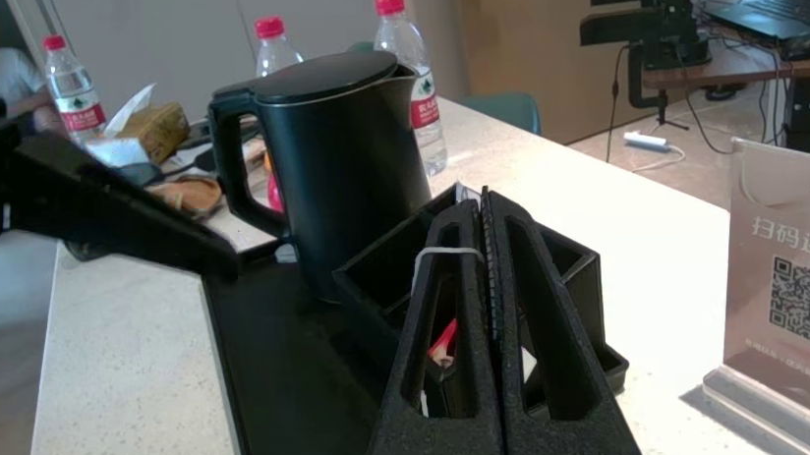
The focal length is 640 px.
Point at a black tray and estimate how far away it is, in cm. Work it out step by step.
Location: (302, 393)
Edge pixels: (230, 407), (368, 375)
Size in pixels = √((368 − 230)² + (407 − 375)²) = 142 px
True size ≈ 10.1 cm
Depth = focal length × true size / size in pixels = 640 × 10.1 / 142 = 45.5 cm
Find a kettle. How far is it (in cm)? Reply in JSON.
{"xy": [328, 105], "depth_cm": 46.4}
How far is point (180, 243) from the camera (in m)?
0.209
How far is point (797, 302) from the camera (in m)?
0.334
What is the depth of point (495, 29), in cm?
244.6
